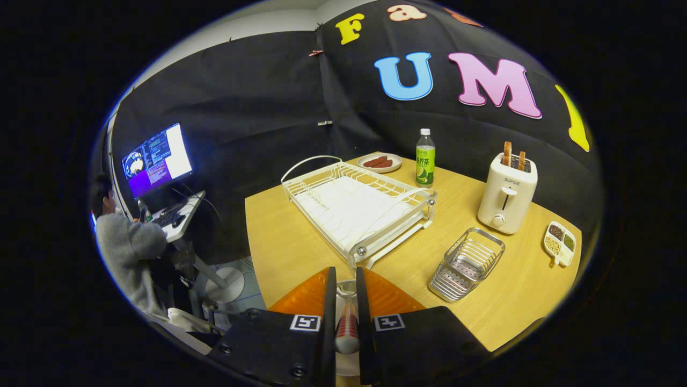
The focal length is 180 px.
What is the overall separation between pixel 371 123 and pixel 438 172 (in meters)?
0.551

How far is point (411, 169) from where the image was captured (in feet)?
2.258

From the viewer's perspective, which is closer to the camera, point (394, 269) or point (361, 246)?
point (361, 246)

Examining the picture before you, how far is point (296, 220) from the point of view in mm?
502

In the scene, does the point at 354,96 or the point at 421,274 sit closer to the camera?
the point at 421,274

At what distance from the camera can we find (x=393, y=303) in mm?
83

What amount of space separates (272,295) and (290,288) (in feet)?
0.136

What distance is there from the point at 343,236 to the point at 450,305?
11.00 inches

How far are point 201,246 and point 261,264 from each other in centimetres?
120.8

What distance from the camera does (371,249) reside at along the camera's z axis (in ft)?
1.085

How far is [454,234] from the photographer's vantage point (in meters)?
0.346

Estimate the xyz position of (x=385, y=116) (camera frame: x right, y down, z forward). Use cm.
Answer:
(20.0, -51.9, 82.8)

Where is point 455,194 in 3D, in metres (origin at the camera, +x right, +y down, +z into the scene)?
(0.341, -0.022, 0.484)

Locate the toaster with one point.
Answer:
(507, 193)

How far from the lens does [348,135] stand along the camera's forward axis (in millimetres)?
1130

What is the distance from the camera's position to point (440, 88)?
1.645 feet

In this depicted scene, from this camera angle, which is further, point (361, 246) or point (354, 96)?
point (354, 96)

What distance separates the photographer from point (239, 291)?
1084mm
